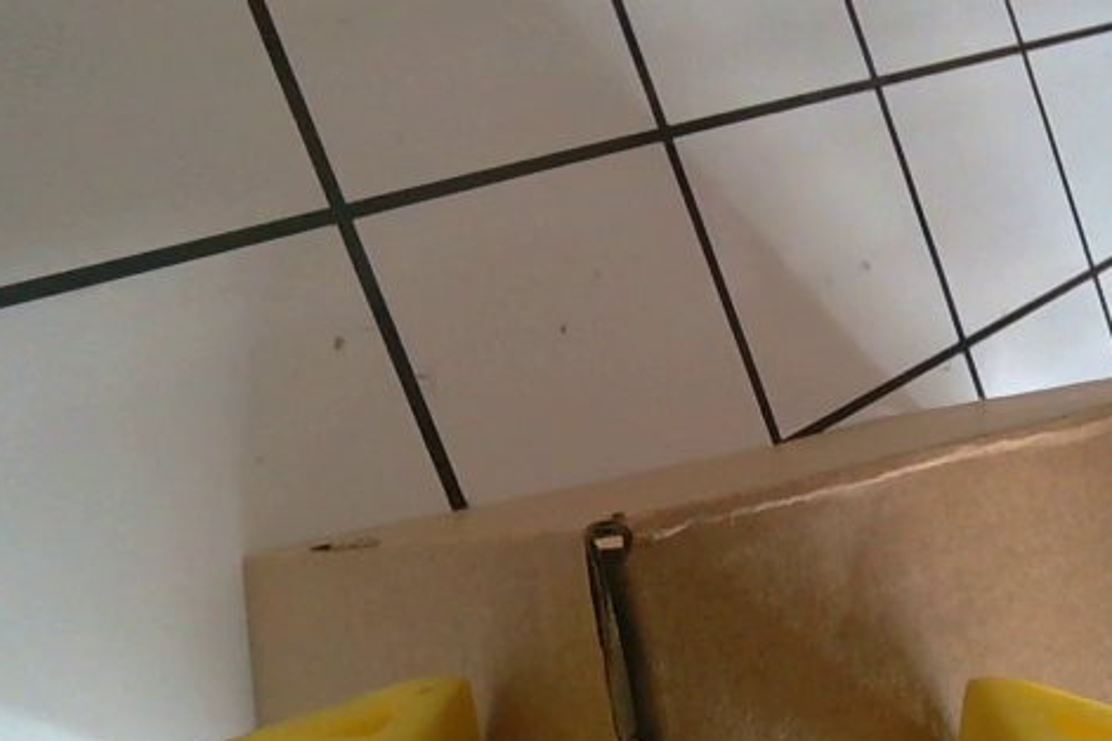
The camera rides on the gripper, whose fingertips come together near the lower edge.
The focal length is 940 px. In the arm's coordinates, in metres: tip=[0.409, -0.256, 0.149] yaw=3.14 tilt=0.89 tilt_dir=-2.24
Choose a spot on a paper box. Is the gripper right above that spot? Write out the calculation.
Paper box: pixel (891, 614)
Where the gripper would land: (713, 722)
Gap right in the picture ≈ 0.011 m
Gap up in the picture ≈ 0.010 m
Picture right, in the arm's axes = (cos(yaw), sin(yaw)) = (cos(3.14), sin(3.14)) = (-1.000, 0.002)
Picture up, in the arm's axes = (-sin(yaw), cos(yaw)) = (-0.002, -1.000)
Move = gap right * picture right + gap up * picture up = 0.011 * (-1.000, 0.002) + 0.010 * (-0.002, -1.000) = (-0.011, -0.010) m
New position = tip + move = (0.409, -0.256) + (-0.011, -0.010) = (0.398, -0.266) m
Length of the move = sqrt((-0.011)^2 + (-0.010)^2) = 0.015 m
Lined up (within 0.02 m)? 0.015 < 0.02, so yes
